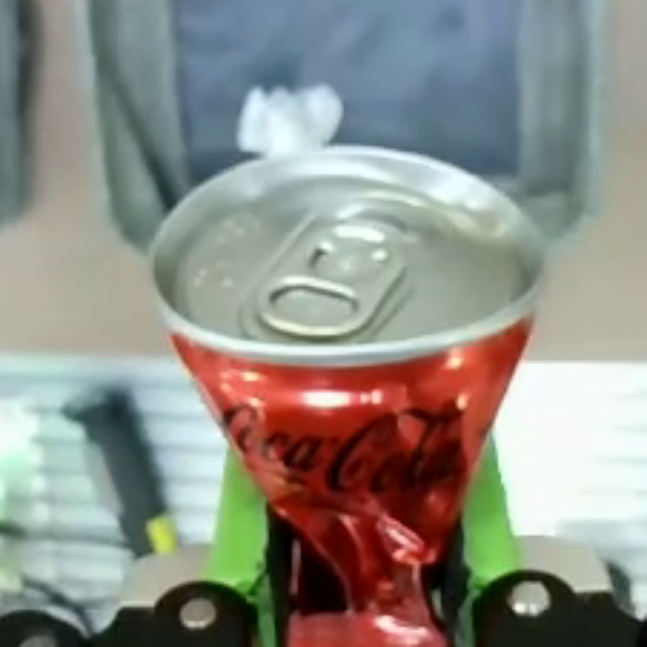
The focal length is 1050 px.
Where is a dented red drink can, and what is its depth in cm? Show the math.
Location: (350, 290)
Edges: (159, 293), (490, 421)
Size in the image = √((490 − 159)² + (421 − 293)²) = 355 px
Actual size ≈ 4.0 cm
Depth = focal length × actual size / size in the image = 1050 × 4.0 / 355 = 11.8 cm
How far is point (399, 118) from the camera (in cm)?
64.3
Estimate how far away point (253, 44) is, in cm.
64.1
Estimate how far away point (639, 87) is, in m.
0.625
